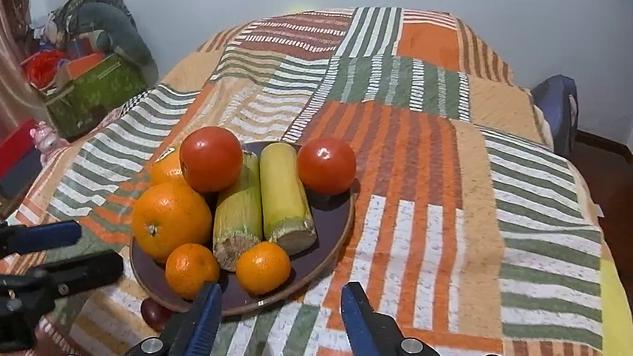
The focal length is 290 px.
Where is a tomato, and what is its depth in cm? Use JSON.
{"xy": [325, 161], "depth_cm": 20.7}
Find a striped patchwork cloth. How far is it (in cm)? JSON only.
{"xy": [476, 241], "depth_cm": 17.8}
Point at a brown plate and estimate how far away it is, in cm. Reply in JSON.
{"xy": [334, 213], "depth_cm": 21.7}
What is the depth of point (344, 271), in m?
0.191
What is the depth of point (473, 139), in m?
0.253
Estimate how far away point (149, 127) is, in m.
0.408
